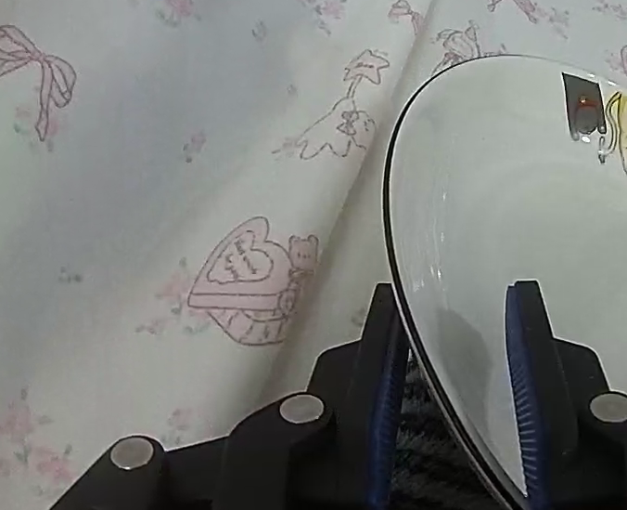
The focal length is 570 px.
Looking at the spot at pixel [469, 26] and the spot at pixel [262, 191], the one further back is the spot at pixel [469, 26].
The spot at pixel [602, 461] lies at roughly 6.9 cm from the camera.
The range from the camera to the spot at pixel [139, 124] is 15.7 cm.
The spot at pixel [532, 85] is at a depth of 17.3 cm.
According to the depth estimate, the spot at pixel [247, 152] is 18.0 cm from the camera.
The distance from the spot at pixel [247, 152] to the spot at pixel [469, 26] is 12.8 cm.
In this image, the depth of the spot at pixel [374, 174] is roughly 19.1 cm.
